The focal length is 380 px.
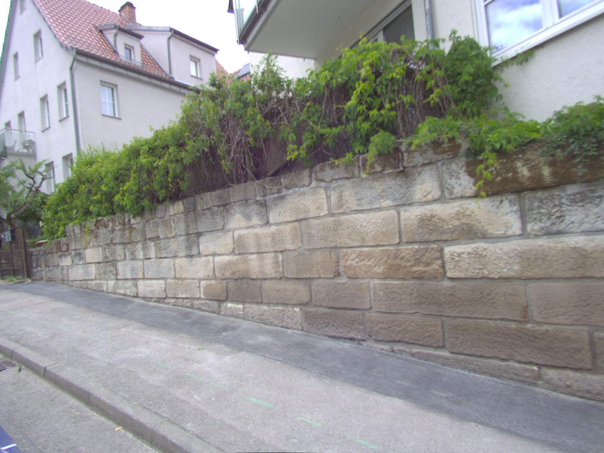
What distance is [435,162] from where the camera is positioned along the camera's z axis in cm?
331

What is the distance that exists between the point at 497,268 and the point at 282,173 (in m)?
2.72

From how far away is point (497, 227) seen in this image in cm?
305

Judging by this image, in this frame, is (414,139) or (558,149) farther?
(414,139)

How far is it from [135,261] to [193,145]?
269 centimetres

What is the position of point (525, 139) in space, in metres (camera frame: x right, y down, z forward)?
(1.63, -0.62, 2.87)

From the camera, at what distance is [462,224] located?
10.5ft

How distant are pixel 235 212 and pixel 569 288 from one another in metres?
3.53

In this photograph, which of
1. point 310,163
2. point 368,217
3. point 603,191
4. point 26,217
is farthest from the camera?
point 26,217

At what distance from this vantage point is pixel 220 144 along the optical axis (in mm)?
5570

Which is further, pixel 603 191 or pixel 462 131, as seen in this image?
pixel 462 131

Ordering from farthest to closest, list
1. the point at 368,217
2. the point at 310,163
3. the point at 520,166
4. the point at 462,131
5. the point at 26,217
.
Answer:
the point at 26,217, the point at 310,163, the point at 368,217, the point at 462,131, the point at 520,166

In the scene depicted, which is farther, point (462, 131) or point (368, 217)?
point (368, 217)

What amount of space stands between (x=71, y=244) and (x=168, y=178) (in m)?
3.81

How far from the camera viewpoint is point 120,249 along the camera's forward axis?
6.70 metres

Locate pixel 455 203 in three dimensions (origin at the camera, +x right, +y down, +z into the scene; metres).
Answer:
(1.26, -0.19, 3.21)

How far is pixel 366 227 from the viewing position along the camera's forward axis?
12.4ft

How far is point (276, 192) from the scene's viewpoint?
4516 millimetres

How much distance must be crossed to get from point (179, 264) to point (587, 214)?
16.3ft

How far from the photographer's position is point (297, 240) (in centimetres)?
432

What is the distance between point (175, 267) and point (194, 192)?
3.85ft

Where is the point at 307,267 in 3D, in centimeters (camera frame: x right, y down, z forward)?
(6, 44, 422)

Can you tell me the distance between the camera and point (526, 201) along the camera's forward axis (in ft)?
9.60
